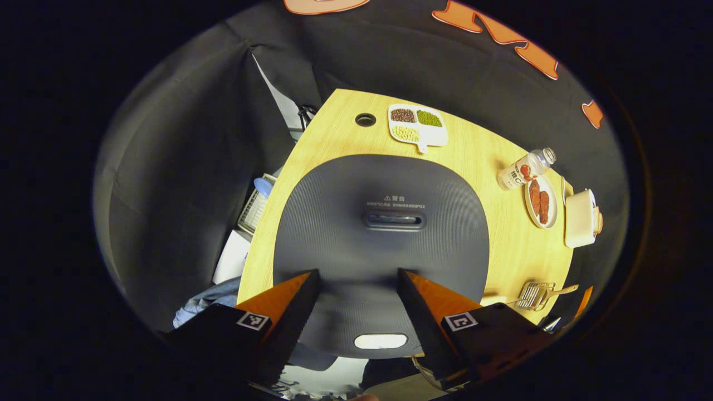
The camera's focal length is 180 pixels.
Measure the spot at pixel x=418, y=273 to the closed rice cooker @ x=381, y=245, straight line. Tell me briefly.
It's about 4.6 cm.

Measure the spot at pixel x=338, y=100 to the spot at pixel x=507, y=237, straight line. Tell me briefly.
It's about 65.2 cm.

Measure the spot at pixel x=352, y=185 to the spot at pixel x=447, y=162, straight line. Tell me briefly.
It's about 33.4 cm.

Measure the spot at pixel x=476, y=265 to the spot at pixel x=265, y=248, straight line. Tell me briefly.
It's about 37.0 cm.

